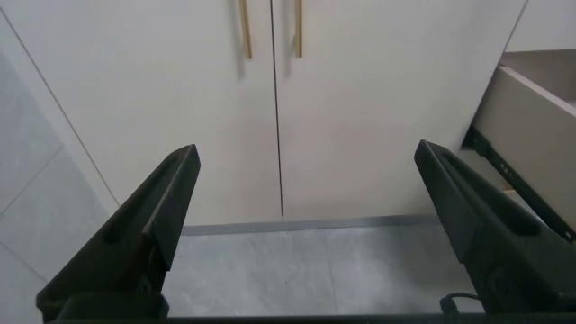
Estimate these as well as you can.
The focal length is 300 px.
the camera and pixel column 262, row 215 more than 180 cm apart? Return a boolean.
false
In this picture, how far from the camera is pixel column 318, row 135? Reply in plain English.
Pixel column 318, row 135 has a depth from the camera of 62.1 cm.
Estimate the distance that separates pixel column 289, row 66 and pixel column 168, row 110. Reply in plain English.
The actual distance between pixel column 289, row 66 and pixel column 168, row 110 is close to 24.5 cm.
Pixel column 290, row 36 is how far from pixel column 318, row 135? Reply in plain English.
A straight line from pixel column 318, row 135 to pixel column 290, row 36 would be 21.6 cm long.
